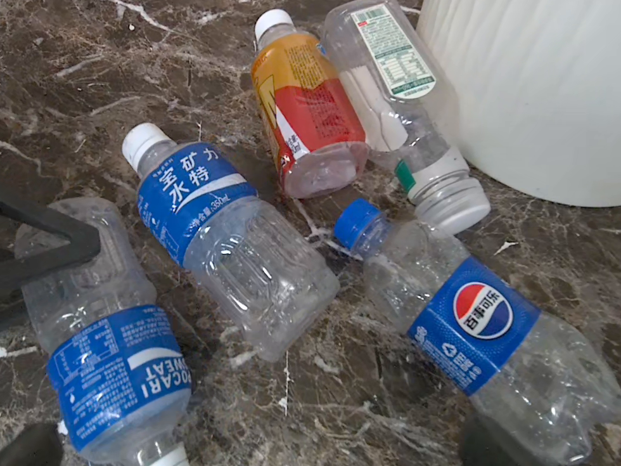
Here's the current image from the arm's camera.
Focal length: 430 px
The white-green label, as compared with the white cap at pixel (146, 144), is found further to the right in the image.
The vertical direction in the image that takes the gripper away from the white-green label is down.
